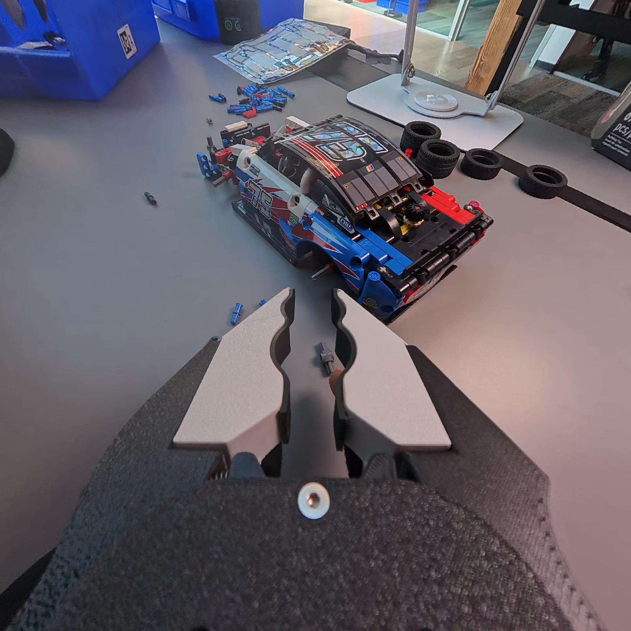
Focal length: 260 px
the spot at (133,41) z-depth ... 15.9 in
the spot at (302,270) camera depth ... 8.6 in
the spot at (267,52) camera range ... 17.8 in
the spot at (507,63) depth value ... 57.3 in
the spot at (69,184) or the spot at (499,354) nearer camera ... the spot at (499,354)
the spot at (133,41) / the spot at (267,52) distance ... 8.0 in
